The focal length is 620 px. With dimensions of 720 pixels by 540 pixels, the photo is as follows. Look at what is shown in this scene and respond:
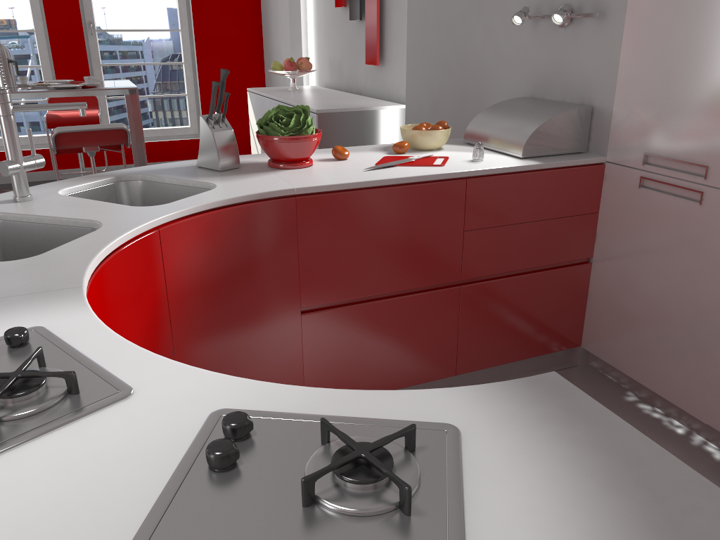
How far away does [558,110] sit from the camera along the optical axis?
2.32 m

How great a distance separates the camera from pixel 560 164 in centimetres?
223

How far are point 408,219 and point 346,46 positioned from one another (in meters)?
3.32

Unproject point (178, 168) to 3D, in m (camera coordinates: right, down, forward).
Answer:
(-0.63, -0.35, 2.16)

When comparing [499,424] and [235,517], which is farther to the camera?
[499,424]

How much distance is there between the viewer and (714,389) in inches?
79.6

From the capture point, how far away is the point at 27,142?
596cm

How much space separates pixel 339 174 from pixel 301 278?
0.36 m

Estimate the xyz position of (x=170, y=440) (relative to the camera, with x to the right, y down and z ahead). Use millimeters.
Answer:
(-216, 195, 712)

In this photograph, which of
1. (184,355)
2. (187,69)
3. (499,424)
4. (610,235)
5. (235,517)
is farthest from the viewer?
(187,69)

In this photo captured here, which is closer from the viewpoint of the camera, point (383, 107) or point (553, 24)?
point (553, 24)

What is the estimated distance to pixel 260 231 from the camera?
1863 mm

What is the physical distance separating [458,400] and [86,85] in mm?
4071

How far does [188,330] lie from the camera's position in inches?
68.9

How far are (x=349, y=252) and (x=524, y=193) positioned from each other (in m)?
0.69

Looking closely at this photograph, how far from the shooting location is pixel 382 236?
205 cm

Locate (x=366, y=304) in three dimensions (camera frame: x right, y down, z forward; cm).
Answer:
(2, 12, 211)

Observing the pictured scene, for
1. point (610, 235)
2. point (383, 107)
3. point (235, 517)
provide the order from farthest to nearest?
point (383, 107) → point (610, 235) → point (235, 517)

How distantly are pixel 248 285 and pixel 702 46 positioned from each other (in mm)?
1553

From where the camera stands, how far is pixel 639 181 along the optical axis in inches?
85.9

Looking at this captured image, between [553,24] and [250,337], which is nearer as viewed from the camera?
[250,337]

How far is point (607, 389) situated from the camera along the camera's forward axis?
8.04 feet

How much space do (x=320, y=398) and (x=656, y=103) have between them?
1.79 meters
